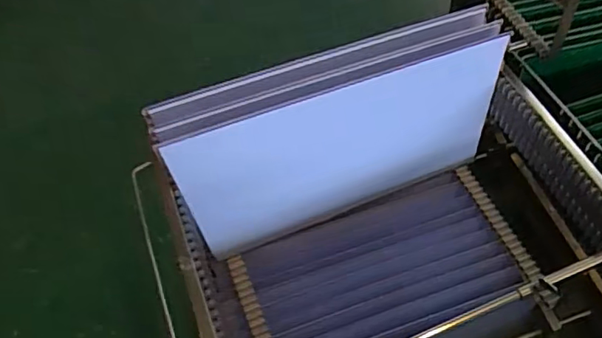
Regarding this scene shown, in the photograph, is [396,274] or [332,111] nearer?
[332,111]

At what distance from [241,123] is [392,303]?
0.36 meters

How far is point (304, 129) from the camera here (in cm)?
71.1

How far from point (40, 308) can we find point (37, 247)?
12.4 cm

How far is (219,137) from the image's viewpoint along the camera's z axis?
68.4 cm

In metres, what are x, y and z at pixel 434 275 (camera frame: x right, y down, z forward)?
(0.211, 0.168, 0.831)

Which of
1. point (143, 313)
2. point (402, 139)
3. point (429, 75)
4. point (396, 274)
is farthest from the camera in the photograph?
point (143, 313)

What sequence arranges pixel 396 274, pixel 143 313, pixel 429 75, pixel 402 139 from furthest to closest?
pixel 143 313, pixel 396 274, pixel 402 139, pixel 429 75

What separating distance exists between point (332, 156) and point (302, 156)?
0.04 m

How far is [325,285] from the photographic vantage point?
841 mm

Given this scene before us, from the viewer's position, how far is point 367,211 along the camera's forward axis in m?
0.91

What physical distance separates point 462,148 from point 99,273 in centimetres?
78.0

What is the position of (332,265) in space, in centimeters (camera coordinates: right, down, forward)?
(5.0, 15.4, 86.0)

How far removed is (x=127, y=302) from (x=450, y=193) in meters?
0.70

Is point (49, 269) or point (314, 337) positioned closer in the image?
point (314, 337)

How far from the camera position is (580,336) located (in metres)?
0.84

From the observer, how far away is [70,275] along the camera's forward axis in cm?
116.8

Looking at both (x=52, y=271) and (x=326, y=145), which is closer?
(x=326, y=145)

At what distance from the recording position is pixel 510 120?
790mm

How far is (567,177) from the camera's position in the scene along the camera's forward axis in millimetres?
702

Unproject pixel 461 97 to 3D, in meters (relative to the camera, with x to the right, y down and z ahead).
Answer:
(0.221, -0.098, 0.739)

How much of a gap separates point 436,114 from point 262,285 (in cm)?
37.4

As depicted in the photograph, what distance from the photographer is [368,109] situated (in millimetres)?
710
